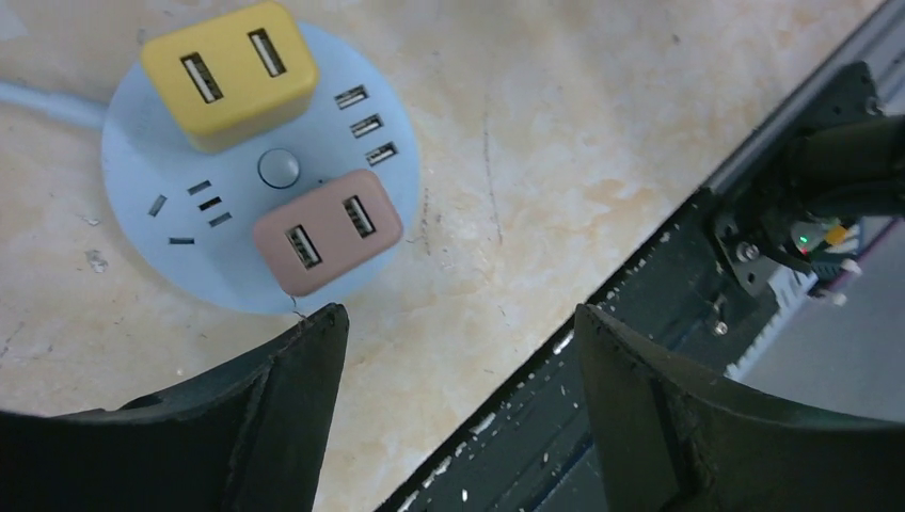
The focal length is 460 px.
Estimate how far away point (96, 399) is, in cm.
17.6
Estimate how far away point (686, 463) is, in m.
0.08
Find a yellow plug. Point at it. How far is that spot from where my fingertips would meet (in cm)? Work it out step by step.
Where the fingertips would meet: pixel (460, 316), depth ≈ 14.9 cm
Yellow plug: pixel (231, 68), depth ≈ 12.0 cm
Forward = object depth − fingertip depth = 12.0 − 14.9 = -2.9 cm
Right of the fingertips ≈ -6.0 cm
Down from the fingertips ≈ -6.8 cm
Distance = √(forward² + right² + down²) = √((-2.9)² + (-6.0)² + (-6.8)²) = 9.5 cm
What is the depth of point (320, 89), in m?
0.17
